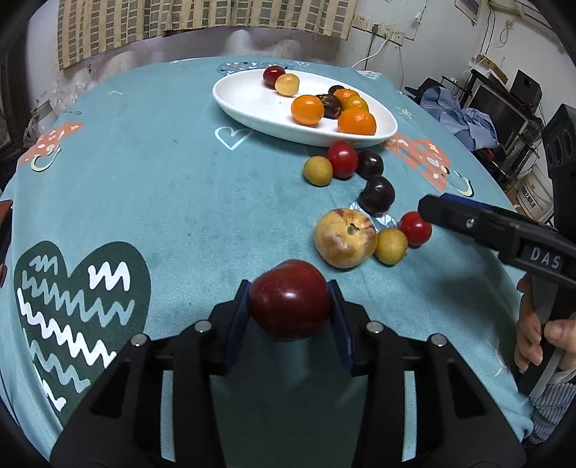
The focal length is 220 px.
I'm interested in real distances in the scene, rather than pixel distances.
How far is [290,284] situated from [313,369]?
0.175ft

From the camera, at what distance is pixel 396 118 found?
338 millimetres

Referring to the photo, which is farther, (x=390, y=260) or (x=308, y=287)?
(x=390, y=260)

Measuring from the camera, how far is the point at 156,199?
15.2cm

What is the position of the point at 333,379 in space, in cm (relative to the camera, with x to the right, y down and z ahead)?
(2.5, 8.2, 9.8)

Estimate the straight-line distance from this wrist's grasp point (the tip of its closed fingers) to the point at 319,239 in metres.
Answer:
0.036

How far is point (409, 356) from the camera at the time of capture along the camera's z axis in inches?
2.41

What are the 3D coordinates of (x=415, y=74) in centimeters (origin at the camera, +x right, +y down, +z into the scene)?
(81.2, -97.7, 96.2)

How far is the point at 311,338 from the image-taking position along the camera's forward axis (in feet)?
0.370

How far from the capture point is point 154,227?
0.138 m

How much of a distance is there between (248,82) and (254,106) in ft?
0.257

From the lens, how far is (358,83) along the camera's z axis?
0.443 meters

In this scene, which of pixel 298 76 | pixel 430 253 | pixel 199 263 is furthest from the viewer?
pixel 298 76

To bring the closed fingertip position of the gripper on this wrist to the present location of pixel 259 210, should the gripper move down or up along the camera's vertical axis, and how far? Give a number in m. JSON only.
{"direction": "up", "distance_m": 0.048}

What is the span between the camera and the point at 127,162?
172 millimetres

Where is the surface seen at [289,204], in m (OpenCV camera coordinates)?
(0.001, -0.019, 0.170)

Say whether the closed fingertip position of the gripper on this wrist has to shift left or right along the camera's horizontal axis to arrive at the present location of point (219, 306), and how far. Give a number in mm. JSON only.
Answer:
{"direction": "left", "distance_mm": 29}

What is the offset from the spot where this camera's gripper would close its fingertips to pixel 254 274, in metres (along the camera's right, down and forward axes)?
(-0.020, -0.007, 0.001)

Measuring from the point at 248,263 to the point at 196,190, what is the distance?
78 millimetres

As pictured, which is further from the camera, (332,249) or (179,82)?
(179,82)

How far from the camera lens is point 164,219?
0.471 ft

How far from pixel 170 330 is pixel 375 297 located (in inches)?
5.03

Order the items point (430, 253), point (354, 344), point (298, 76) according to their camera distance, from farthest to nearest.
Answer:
1. point (298, 76)
2. point (430, 253)
3. point (354, 344)

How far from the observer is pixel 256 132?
22.9 cm

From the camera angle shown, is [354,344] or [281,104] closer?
[354,344]

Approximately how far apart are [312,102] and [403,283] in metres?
0.210

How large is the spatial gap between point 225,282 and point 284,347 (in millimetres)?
52
